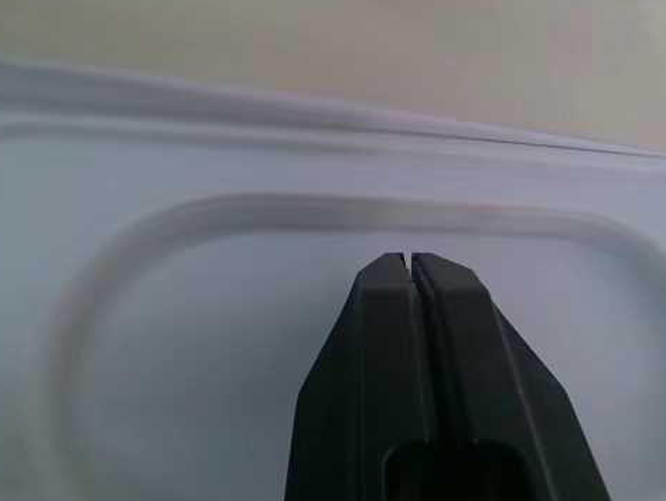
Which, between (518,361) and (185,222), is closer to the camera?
(518,361)

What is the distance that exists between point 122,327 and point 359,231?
4.7 centimetres

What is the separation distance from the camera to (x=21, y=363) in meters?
0.084

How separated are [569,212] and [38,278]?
0.356 ft

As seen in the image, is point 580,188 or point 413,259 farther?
point 580,188

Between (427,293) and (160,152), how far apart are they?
5.8 cm

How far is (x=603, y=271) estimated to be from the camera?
12.6cm

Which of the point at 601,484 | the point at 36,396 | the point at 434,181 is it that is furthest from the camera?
the point at 434,181

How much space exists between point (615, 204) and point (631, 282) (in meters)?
0.020

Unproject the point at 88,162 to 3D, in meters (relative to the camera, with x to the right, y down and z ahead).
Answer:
(-0.043, -0.016, 0.100)

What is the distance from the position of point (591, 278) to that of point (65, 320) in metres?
0.107

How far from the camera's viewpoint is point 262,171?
108 millimetres

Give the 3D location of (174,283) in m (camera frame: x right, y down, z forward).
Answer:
(-0.027, 0.006, 0.097)

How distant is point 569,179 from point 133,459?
110mm

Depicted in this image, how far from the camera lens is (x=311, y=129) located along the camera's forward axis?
0.114 m

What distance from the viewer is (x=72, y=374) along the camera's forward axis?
0.283 feet

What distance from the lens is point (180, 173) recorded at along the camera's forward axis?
10.3cm

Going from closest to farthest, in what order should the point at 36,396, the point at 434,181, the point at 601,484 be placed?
the point at 601,484 → the point at 36,396 → the point at 434,181

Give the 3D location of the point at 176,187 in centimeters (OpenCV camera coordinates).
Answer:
(-2.8, -1.1, 10.2)

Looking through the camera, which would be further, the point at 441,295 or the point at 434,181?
the point at 434,181

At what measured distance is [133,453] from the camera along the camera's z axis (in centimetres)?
8.4

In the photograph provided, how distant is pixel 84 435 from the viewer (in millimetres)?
83

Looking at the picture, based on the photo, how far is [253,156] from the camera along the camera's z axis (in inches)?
4.28
